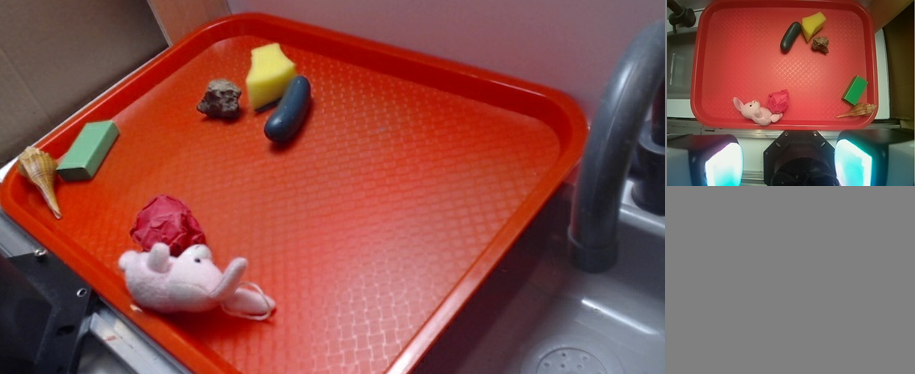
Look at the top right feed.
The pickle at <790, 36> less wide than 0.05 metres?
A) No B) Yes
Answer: B)
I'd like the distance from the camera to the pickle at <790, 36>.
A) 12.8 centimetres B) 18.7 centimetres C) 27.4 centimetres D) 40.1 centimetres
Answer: C)
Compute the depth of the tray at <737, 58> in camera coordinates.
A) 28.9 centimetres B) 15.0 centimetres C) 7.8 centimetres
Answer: A)
